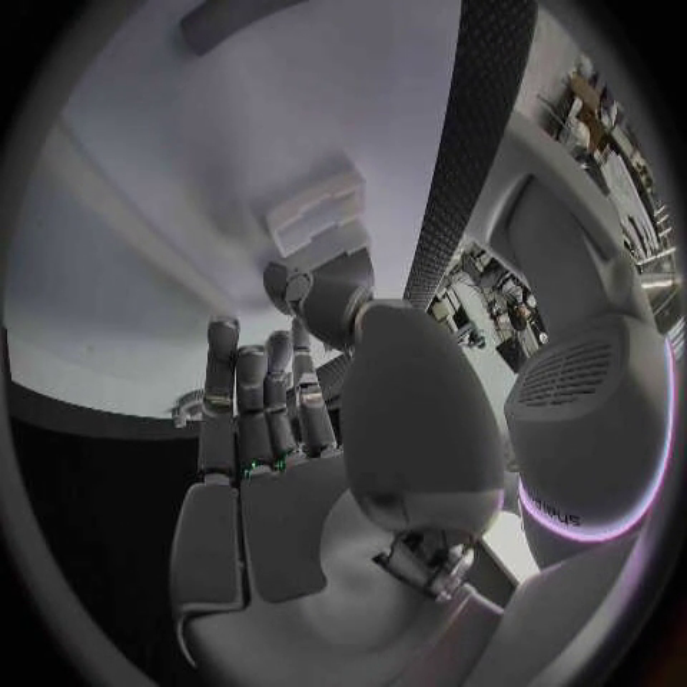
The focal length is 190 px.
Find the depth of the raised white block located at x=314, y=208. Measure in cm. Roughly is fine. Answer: roughly 10 cm
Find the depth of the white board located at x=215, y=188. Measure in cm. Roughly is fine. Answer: roughly 7 cm
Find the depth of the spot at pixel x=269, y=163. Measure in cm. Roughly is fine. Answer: roughly 7 cm
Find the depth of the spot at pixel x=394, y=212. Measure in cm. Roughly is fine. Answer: roughly 13 cm
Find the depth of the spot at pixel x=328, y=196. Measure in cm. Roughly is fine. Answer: roughly 9 cm
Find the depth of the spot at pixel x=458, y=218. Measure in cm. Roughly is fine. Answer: roughly 18 cm
